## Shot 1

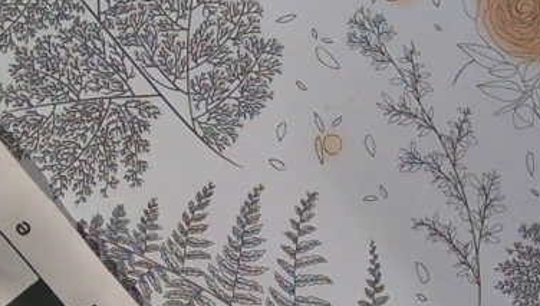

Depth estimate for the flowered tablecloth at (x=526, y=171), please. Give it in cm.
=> The flowered tablecloth at (x=526, y=171) sits about 23.6 centimetres away.
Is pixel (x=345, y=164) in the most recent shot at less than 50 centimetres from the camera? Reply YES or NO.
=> YES
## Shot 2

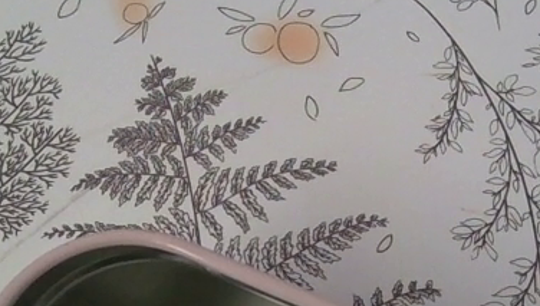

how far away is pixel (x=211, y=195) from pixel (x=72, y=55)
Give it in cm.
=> Around 5.4 centimetres.
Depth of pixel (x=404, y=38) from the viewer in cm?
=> It's roughly 16.5 centimetres from the lens.
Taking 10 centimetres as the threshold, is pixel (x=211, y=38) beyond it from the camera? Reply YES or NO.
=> YES
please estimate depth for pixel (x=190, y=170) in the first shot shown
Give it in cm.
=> That's 22.5 centimetres.
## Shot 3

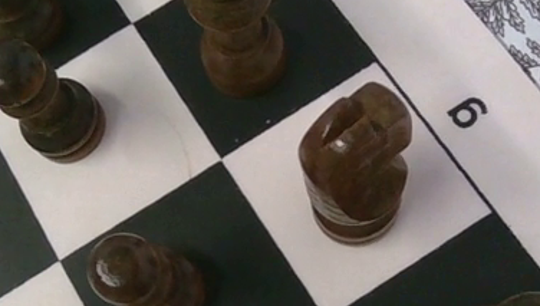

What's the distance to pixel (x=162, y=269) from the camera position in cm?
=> Its depth is about 9.5 centimetres.
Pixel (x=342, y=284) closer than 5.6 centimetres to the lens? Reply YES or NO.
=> NO
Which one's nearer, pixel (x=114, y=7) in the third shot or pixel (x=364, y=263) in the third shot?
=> The nearer one is pixel (x=364, y=263) in the third shot.
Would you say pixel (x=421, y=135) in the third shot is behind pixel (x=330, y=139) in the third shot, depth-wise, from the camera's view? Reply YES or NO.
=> YES
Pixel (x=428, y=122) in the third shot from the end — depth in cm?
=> Estimated at 23.5 centimetres.
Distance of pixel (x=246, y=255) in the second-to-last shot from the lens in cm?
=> 13.9 centimetres.
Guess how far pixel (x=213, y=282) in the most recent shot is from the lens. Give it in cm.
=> Roughly 11.4 centimetres.
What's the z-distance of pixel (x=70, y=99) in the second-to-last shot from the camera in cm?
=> Looks like 15.7 centimetres.
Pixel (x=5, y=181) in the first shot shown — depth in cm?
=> Around 21.7 centimetres.
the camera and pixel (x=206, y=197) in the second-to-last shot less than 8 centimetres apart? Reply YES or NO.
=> NO
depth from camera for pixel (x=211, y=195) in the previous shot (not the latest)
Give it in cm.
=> Somewhere near 14.5 centimetres.
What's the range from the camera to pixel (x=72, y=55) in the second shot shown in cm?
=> Looks like 16.3 centimetres.
